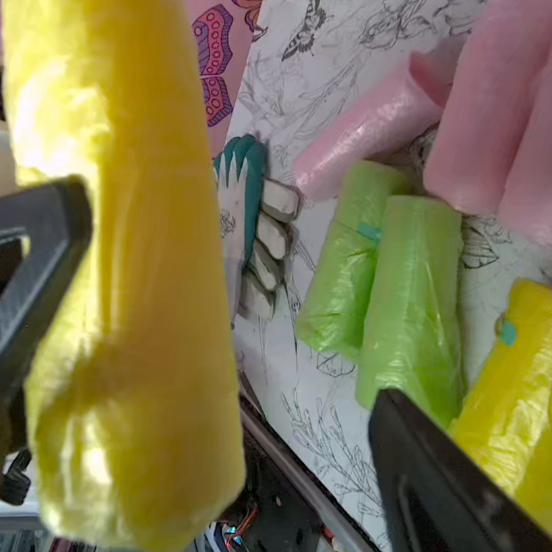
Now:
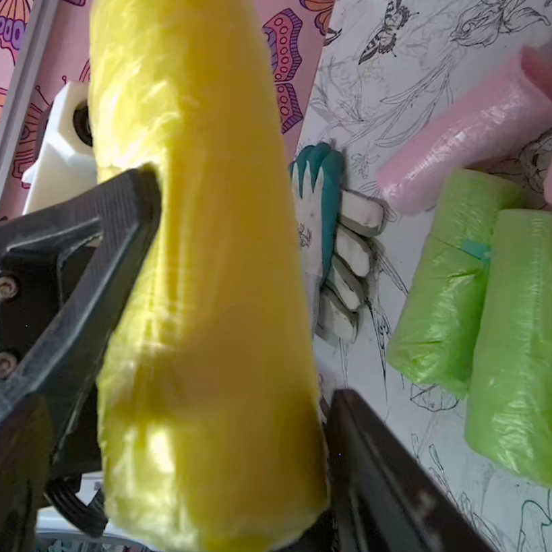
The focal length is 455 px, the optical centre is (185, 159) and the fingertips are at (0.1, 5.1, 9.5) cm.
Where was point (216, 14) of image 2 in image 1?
[146, 14]
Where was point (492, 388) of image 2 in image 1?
[376, 351]
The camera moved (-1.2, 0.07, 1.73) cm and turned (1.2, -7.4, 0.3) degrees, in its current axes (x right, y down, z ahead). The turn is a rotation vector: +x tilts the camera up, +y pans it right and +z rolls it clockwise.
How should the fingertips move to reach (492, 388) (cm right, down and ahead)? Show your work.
In image 1: (376, 351)
Lens distortion: small
Corrected for the turn = (376, 351) rotated by (-1.2, 7.4, -0.3) degrees = (453, 374)
Shift in x = 453 − 492 = -39 px
Pixels from centre = 453 − 185 = 268 px
Depth = (focal length × move right − pixels from centre × move ahead) / shift = (455 × (-1.2) − 268 × 1.73) / (-39) = (-546 − 463.64) / (-39) = -1009.64 / (-39) = 25.9 cm
Right of the camera ≈ 17.5 cm
Down from the camera ≈ 12.2 cm
From the fingertips = (right, down, depth) − fingertips = (17.5, 12.2, 25.9) − (0.1, 5.1, 9.5) = (17.4, 7.1, 16.4) cm
Between the fingers? no
